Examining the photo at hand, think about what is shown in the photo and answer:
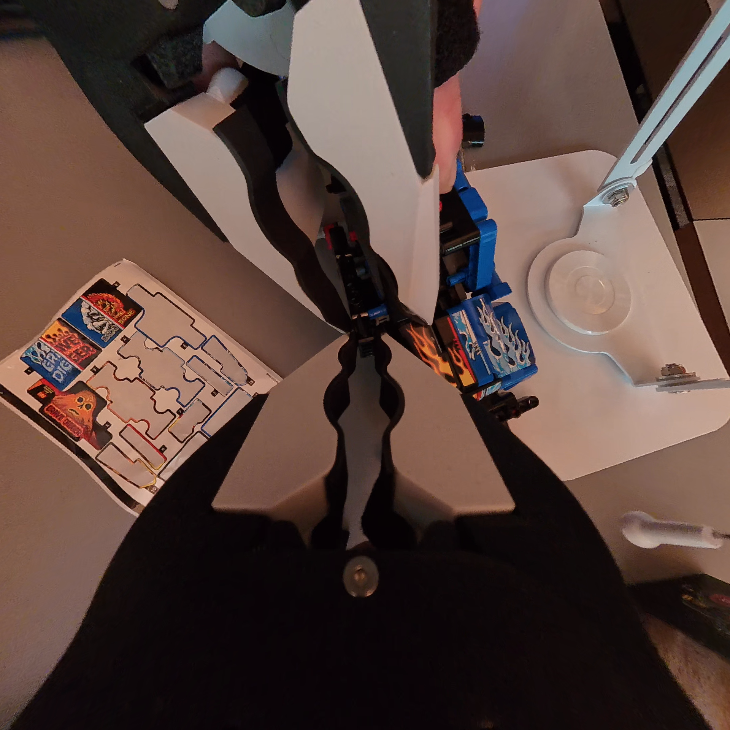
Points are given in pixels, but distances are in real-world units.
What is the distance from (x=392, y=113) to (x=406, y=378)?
71 mm

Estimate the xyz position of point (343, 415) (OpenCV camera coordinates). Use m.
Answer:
(-0.014, 0.032, 0.193)

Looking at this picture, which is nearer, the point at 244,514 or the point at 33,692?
the point at 244,514

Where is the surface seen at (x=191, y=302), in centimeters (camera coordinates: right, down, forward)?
(-11.2, -4.0, 19.8)

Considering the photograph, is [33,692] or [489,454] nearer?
[489,454]

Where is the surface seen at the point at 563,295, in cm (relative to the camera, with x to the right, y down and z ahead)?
(13.6, -4.8, 21.0)

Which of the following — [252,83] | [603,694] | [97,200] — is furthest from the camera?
[97,200]

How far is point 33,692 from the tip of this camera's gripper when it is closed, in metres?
0.24

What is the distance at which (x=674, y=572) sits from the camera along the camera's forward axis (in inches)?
7.59

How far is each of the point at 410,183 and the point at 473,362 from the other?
3.33 inches

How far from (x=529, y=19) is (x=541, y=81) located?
67 millimetres

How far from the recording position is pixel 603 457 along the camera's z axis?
199 millimetres

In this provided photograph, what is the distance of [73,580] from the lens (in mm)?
164

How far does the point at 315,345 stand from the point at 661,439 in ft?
0.79

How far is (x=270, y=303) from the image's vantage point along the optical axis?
20.3 cm

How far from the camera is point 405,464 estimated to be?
0.239 ft

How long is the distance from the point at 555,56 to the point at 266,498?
403 mm

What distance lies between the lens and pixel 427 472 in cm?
7.1

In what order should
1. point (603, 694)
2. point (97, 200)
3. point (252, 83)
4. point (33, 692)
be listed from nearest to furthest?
point (603, 694) → point (252, 83) → point (33, 692) → point (97, 200)

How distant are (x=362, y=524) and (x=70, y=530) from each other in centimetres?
16.0

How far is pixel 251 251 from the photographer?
118 mm

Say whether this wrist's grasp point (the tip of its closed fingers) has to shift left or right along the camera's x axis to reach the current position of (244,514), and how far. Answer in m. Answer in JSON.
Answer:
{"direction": "left", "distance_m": 0.025}

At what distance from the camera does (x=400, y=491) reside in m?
0.07

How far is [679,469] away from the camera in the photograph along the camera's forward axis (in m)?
0.21

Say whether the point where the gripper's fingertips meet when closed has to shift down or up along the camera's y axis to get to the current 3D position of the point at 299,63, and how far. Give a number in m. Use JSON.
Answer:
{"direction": "up", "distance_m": 0.054}

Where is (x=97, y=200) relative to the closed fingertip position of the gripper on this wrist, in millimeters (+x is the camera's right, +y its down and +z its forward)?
(-179, -95, 53)

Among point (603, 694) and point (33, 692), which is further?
point (33, 692)
